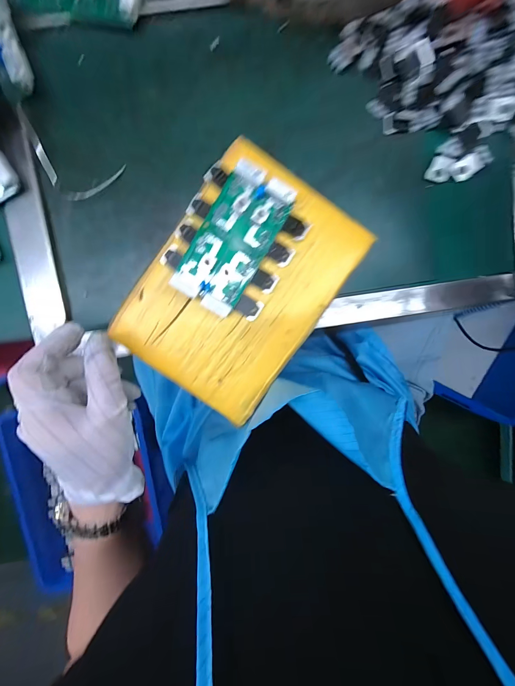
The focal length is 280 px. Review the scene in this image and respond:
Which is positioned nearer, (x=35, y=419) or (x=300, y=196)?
(x=35, y=419)

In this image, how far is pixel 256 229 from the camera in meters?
0.225

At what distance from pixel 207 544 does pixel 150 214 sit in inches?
9.93

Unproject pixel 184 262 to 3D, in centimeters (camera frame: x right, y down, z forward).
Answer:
(-5.7, -6.2, 22.0)

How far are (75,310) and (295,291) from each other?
0.637 feet

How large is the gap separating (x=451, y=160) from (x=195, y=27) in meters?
0.237

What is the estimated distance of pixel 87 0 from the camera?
0.217m

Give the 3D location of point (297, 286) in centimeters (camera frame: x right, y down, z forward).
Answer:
(3.3, -4.7, 23.6)

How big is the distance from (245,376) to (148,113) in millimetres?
237

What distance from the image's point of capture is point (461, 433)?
933 millimetres

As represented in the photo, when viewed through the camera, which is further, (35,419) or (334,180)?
(334,180)

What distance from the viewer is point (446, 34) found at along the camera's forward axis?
0.214 metres

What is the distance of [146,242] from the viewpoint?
25.1cm

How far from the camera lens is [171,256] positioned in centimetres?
22.9

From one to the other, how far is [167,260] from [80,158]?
11.5 cm

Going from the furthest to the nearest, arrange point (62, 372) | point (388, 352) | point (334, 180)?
point (388, 352), point (334, 180), point (62, 372)

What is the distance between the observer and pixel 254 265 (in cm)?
22.7

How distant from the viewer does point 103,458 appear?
210 millimetres

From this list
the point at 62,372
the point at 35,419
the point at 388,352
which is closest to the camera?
the point at 35,419

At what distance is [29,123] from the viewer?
23.0 cm

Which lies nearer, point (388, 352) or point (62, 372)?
point (62, 372)

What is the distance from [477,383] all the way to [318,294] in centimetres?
108.5

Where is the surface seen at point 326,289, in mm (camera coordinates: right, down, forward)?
(58, -45, 238)
